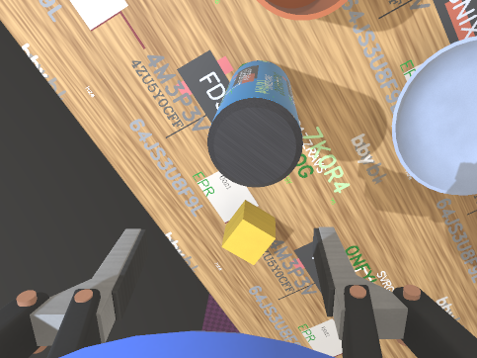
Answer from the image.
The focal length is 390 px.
Query: I need the offset from my fingertips to the can along my own left/right, up/down and forward/back axes. Answer in a sentence.
Result: Getting the fingertips onto the can requires moving 10 mm right, 18 mm up and 77 mm forward.
Query: How much do the fingers need to go left or right to get in line with point [113, 115]? Answer in a sentence.
Result: Measured sideways from the fingers, the position of point [113, 115] is 117 mm left.
Query: How far ahead along the tool axis is the block from the TCP? Answer in a sentence.
Result: Projected onto the approach axis, the distance from the fingertips to the block comes to 176 mm.
